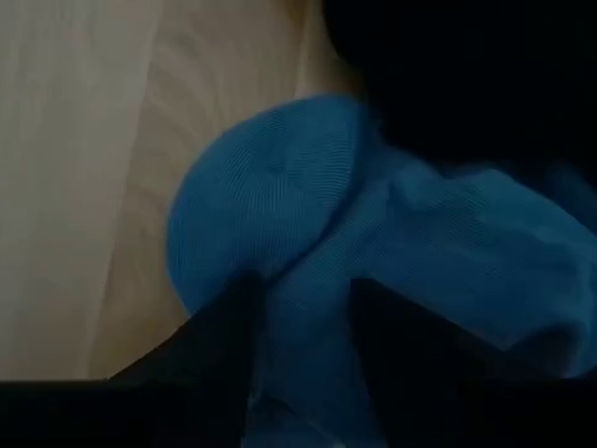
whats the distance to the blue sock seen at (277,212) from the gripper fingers Looks like 3.0 centimeters.
